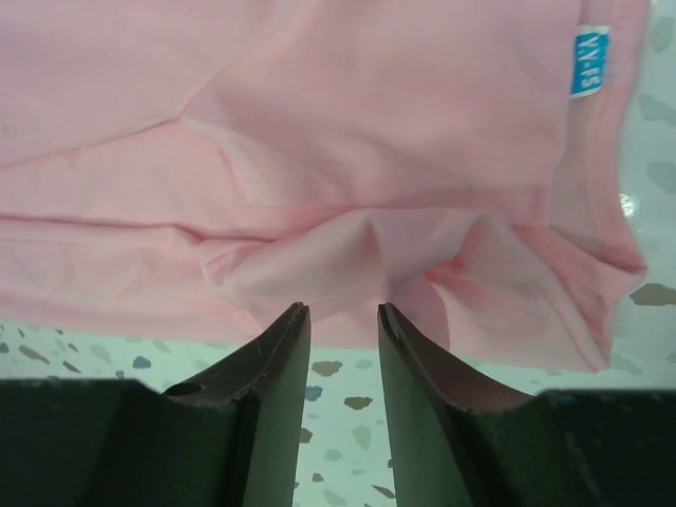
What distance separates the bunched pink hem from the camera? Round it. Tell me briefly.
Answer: I'd say 19cm.
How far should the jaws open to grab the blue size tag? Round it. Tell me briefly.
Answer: 1cm or so.
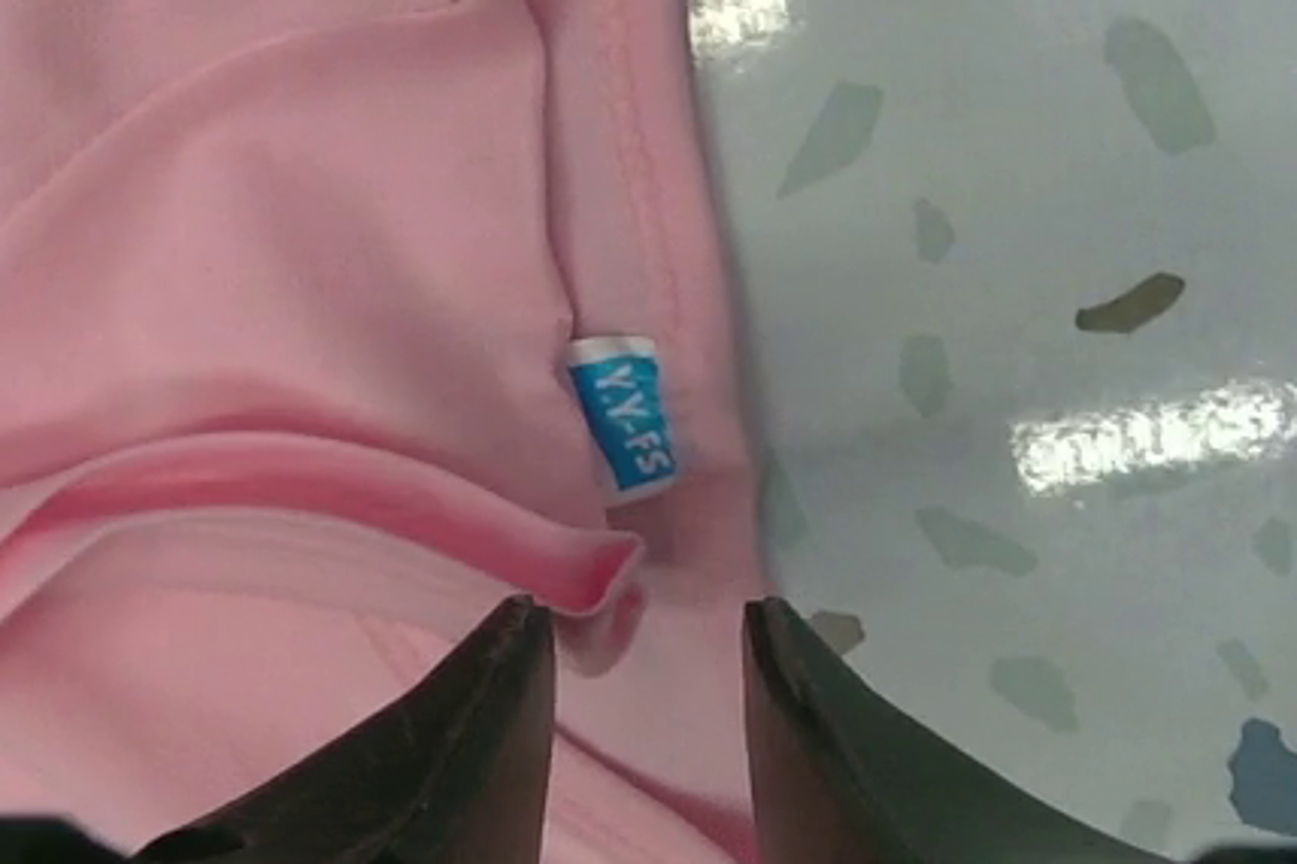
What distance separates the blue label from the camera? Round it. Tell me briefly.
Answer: I'd say 17cm.
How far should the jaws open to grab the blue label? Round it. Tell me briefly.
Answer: 1cm or so.
